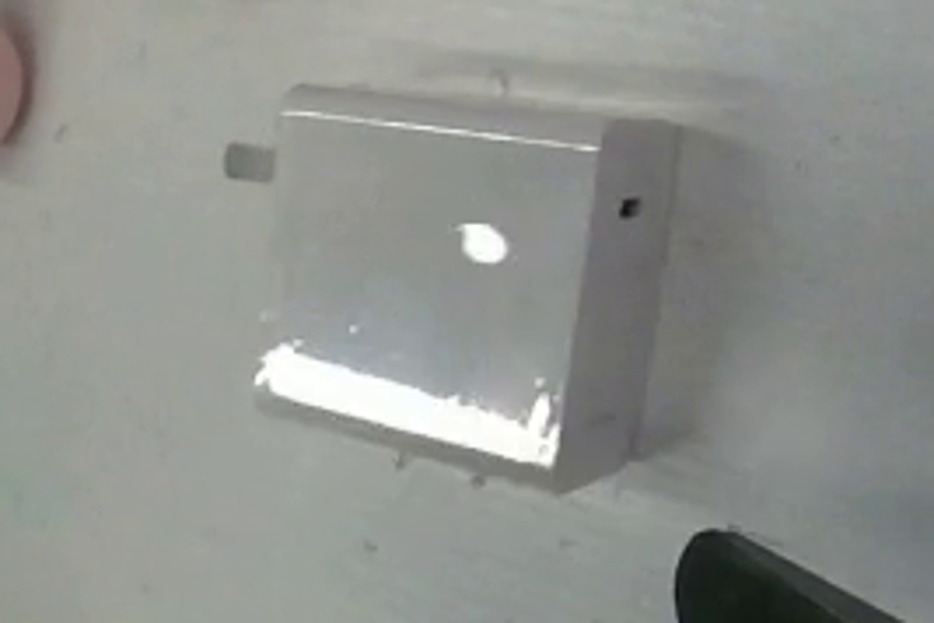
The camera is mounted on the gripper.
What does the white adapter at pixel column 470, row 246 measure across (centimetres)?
around 5.8cm
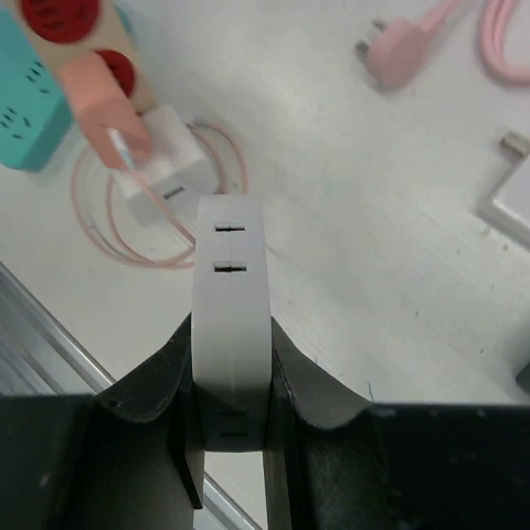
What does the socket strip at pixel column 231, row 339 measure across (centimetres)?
around 1.7cm
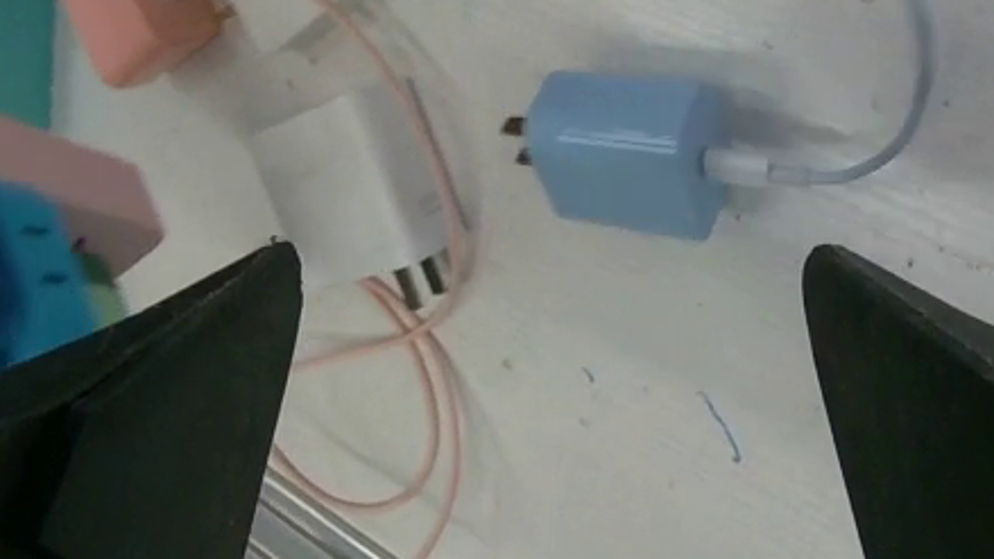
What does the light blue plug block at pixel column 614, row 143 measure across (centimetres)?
around 4.3cm
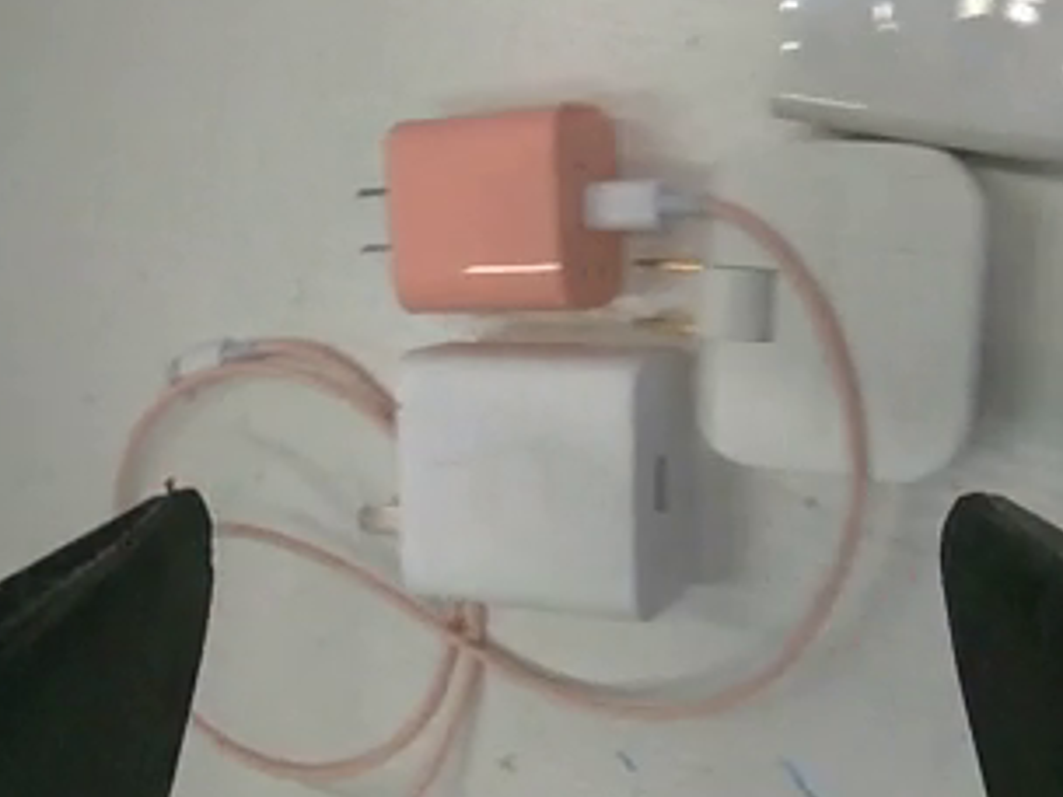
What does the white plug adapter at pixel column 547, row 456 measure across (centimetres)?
around 6.2cm
